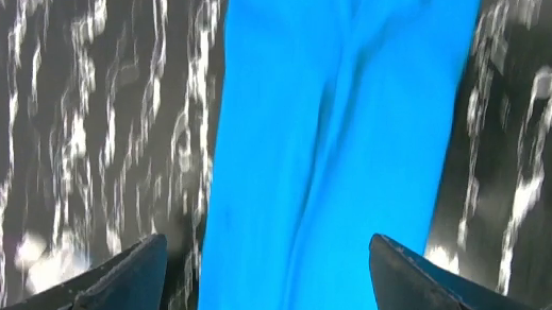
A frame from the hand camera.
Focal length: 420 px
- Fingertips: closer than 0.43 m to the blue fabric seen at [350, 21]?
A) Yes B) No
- A) Yes
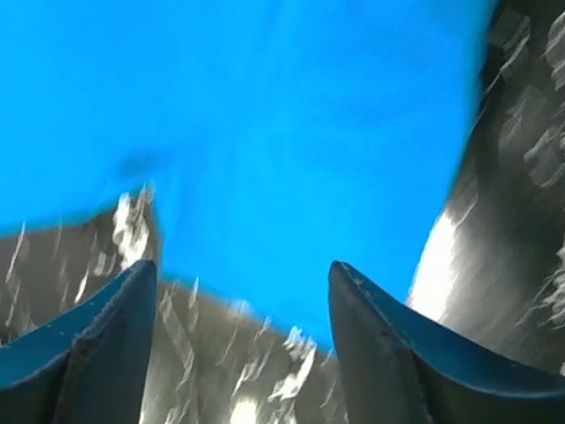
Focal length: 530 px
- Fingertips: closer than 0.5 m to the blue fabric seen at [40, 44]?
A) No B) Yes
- B) Yes
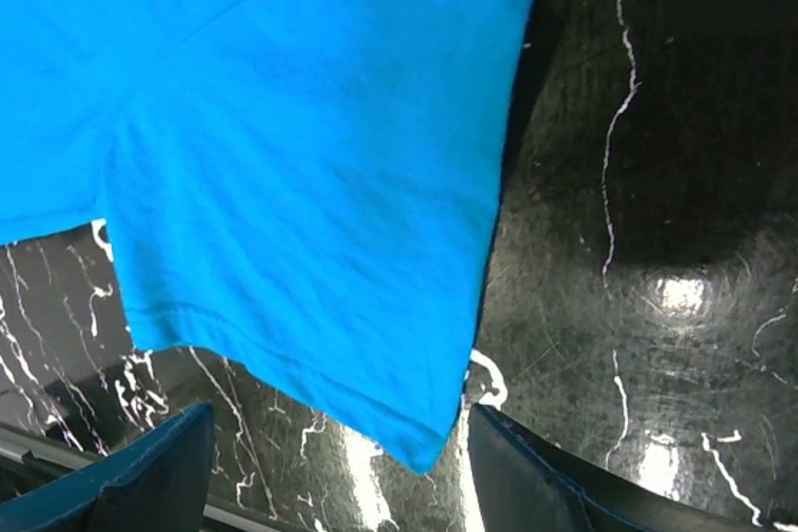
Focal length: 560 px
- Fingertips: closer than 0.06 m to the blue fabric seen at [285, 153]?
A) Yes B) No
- B) No
